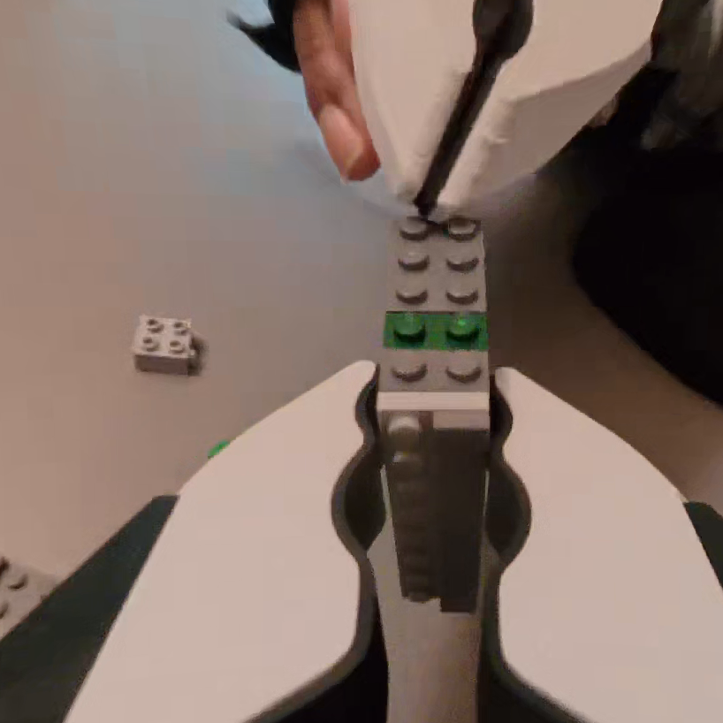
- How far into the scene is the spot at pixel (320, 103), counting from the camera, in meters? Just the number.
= 0.20
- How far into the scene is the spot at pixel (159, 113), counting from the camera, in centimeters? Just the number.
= 33
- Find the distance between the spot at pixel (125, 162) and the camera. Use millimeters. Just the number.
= 305
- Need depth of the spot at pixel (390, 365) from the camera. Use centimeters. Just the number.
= 11
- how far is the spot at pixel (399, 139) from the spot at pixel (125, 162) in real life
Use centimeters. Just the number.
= 21
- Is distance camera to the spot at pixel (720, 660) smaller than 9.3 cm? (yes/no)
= Yes.
